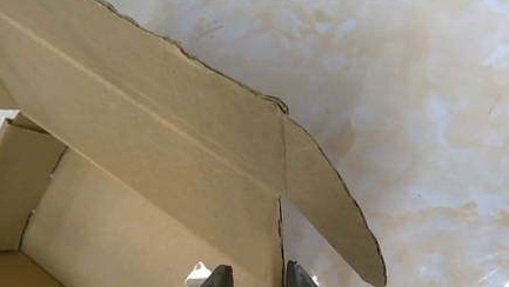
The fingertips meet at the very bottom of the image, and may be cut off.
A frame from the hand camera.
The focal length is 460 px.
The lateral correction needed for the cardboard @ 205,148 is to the left.
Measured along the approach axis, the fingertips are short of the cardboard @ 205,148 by 4cm.
